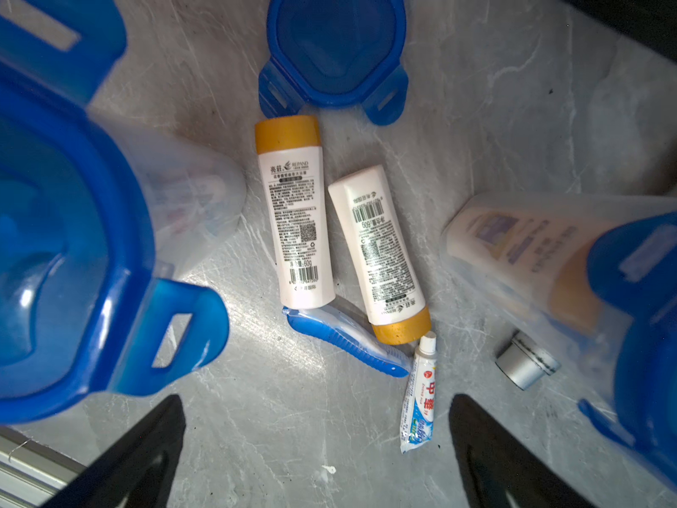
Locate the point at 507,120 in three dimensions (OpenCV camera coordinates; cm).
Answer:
(11.6, -8.6, 20.5)

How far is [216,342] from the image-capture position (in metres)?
0.078

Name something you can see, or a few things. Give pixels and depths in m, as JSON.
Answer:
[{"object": "bottle", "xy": [297, 219], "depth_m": 0.184}, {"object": "spare lid", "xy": [333, 48], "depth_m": 0.177}, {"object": "tube", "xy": [419, 395], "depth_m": 0.233}, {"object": "brush", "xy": [345, 340], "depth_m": 0.219}]

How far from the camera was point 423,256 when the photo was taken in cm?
22.3

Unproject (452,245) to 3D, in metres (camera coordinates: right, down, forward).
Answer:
(0.077, -0.006, 0.202)

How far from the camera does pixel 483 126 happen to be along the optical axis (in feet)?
0.673

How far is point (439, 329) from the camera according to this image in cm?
23.9

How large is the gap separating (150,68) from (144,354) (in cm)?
19.3

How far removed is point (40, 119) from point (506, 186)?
0.804 feet

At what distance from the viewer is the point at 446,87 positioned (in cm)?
19.7

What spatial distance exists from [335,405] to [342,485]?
0.267ft

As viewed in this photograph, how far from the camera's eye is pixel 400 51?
177 millimetres

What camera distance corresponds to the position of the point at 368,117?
19.7 centimetres

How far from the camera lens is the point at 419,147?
0.205 m

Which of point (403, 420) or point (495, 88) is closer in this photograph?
point (495, 88)

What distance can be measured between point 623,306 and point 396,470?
25.3 cm

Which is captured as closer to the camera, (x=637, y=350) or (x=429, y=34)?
(x=637, y=350)

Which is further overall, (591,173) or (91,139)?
(591,173)
